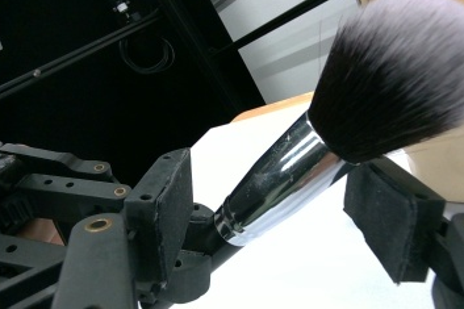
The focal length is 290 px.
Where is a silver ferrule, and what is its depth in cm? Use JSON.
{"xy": [297, 168], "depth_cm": 8.3}
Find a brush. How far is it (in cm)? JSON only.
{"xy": [401, 88], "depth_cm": 5.8}
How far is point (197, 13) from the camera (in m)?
1.414
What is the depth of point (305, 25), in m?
1.358
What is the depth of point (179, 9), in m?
1.348
